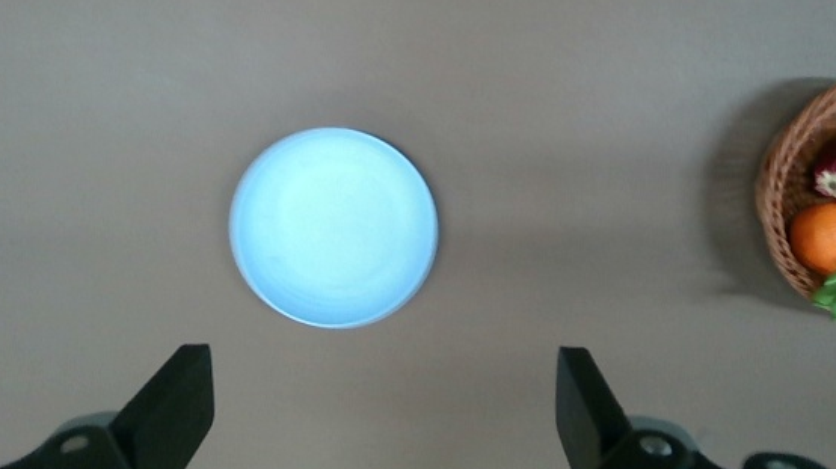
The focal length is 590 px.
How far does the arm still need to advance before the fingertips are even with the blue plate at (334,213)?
42.2 cm.

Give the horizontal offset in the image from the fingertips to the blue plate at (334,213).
Left: 7.7 cm.

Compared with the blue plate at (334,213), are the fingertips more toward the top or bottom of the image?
Bottom.

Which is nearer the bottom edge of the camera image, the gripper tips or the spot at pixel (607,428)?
The spot at pixel (607,428).

